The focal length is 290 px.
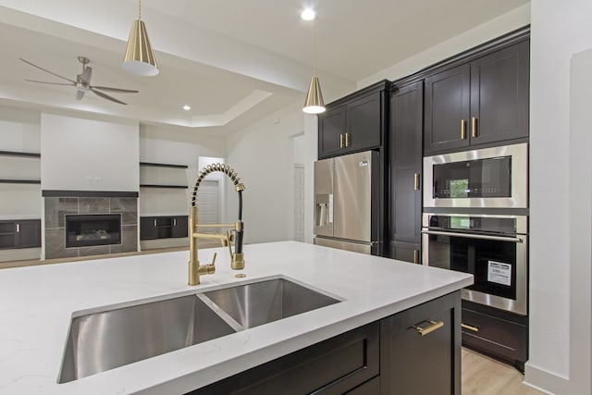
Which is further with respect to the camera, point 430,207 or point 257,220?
point 257,220

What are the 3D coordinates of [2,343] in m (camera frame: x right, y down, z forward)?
(-0.65, 0.32, 0.64)

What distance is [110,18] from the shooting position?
2396 mm

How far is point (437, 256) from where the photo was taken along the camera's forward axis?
7.99 ft

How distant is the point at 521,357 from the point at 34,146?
7615mm

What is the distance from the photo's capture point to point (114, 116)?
5734 millimetres

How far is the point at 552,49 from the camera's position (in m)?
1.73

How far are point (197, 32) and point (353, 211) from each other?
2377 mm

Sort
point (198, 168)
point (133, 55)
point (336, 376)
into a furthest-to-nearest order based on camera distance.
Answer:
point (198, 168)
point (133, 55)
point (336, 376)

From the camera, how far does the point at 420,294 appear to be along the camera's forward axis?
3.11 feet

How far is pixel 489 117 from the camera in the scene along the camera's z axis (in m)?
2.09

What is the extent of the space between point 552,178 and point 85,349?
94.2 inches

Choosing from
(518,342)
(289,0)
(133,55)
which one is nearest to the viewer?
(133,55)

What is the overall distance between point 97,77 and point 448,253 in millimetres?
5342

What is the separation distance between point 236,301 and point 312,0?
8.21 ft

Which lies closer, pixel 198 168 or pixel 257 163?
pixel 257 163

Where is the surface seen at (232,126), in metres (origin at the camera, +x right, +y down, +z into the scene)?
(-1.43, -1.61, 6.48)

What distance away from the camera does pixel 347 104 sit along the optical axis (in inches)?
127

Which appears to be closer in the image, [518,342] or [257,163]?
[518,342]

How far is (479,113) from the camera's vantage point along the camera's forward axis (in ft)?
7.05

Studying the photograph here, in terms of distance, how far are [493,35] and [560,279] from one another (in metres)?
2.23

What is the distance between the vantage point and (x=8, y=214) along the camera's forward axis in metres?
5.20

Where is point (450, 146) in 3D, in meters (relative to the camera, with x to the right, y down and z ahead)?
(1.26, -0.42, 2.35)
